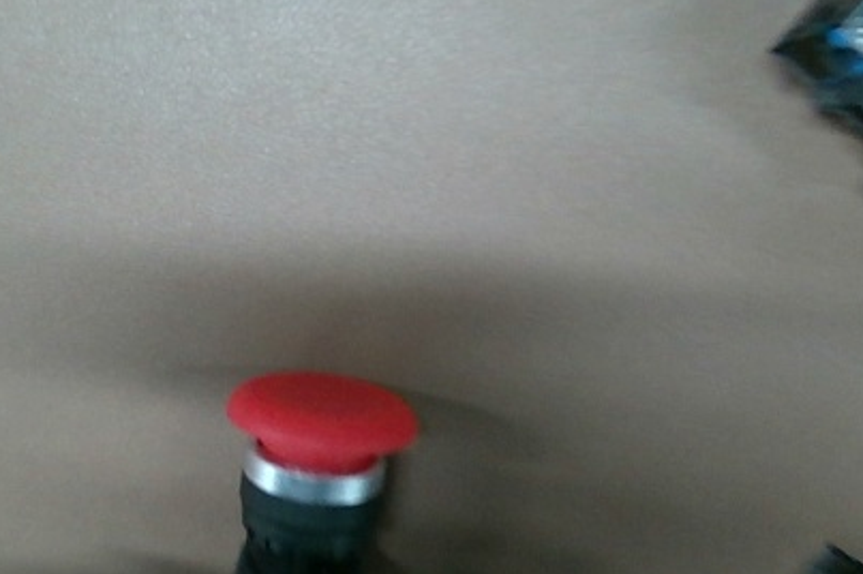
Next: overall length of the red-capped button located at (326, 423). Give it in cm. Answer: Looks like 3.8 centimetres.
